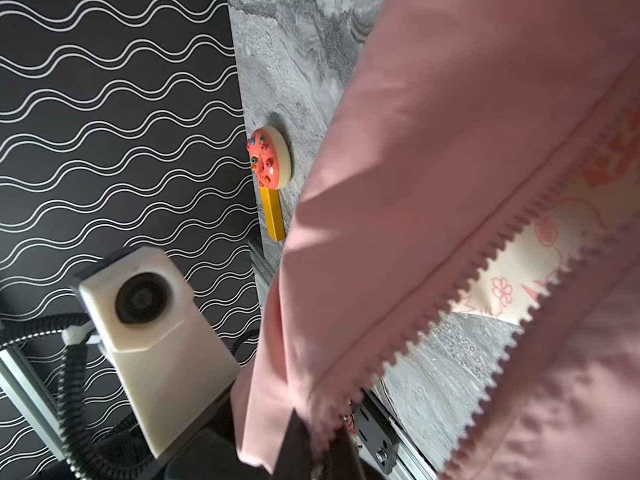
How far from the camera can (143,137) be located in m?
0.463

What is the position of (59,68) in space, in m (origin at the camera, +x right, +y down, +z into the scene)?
(-0.307, -0.189, 0.387)

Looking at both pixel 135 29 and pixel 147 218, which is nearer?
pixel 135 29

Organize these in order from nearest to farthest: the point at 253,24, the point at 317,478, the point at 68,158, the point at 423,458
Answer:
the point at 317,478
the point at 423,458
the point at 253,24
the point at 68,158

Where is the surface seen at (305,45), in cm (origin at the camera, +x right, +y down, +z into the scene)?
(-1.3, -15.8, 28.7)

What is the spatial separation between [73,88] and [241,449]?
0.460m

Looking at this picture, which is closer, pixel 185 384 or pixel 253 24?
pixel 185 384

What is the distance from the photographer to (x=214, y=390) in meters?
0.168

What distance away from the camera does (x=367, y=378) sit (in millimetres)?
90

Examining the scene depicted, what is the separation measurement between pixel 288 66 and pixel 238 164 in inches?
10.20

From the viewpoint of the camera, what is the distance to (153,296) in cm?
14.7

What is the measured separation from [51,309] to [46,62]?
12.51 inches

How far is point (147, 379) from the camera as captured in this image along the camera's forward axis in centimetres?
14.9

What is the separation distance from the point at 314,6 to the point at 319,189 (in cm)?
21.0

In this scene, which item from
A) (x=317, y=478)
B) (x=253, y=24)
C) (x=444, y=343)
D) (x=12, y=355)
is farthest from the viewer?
(x=12, y=355)

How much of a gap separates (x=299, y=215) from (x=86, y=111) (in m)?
0.439

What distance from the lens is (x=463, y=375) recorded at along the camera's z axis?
0.244 m

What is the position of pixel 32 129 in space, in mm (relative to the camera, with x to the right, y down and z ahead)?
(-346, -125, 395)

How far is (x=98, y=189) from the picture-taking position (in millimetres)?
459

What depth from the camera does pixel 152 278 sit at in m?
0.146

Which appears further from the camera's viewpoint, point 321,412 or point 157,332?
point 157,332

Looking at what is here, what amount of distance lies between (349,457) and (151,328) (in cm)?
10.9

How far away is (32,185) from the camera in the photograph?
16.42 inches
